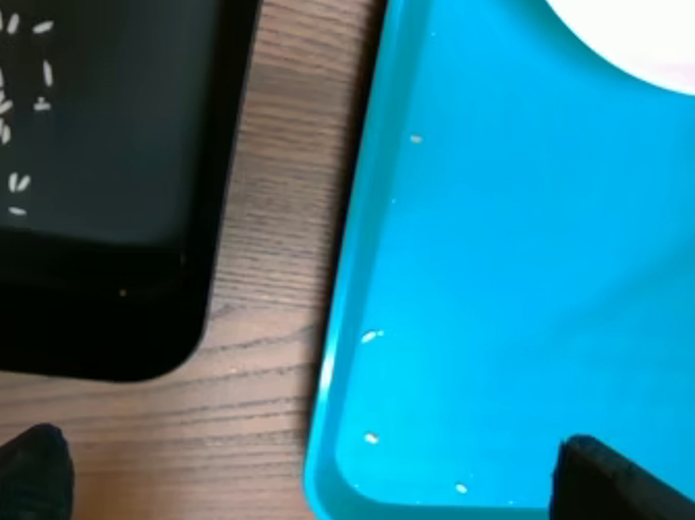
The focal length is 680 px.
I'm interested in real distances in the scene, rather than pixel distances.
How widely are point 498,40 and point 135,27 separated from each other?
0.12m

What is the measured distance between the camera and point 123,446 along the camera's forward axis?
0.903ft

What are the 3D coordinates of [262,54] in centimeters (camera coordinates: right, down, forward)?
(-2.7, -6.6, 21.2)

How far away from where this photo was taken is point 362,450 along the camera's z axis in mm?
291

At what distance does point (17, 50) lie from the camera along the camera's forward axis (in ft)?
0.64

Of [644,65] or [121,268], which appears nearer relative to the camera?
[644,65]

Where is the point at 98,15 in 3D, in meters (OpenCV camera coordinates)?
(-0.075, -0.074, 0.196)

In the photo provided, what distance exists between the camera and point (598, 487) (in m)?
0.09

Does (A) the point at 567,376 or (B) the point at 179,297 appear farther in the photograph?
(A) the point at 567,376

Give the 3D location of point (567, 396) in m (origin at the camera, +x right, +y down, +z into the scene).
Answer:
(0.093, 0.058, 0.295)

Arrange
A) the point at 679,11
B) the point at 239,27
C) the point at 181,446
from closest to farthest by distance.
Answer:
1. the point at 239,27
2. the point at 679,11
3. the point at 181,446

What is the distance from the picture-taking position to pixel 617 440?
31.1 cm

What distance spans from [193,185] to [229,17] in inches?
2.26

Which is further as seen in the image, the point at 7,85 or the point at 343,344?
the point at 343,344

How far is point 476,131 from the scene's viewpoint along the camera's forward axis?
0.23m

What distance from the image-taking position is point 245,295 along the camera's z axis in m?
0.25

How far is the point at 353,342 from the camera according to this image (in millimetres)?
264

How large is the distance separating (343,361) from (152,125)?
0.374 ft

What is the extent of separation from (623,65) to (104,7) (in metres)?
0.16

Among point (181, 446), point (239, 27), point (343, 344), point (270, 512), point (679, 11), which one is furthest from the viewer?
point (270, 512)

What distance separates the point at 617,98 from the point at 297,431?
7.05 inches

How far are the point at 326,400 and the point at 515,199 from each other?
0.10 meters

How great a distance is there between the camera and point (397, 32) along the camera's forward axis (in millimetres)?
206
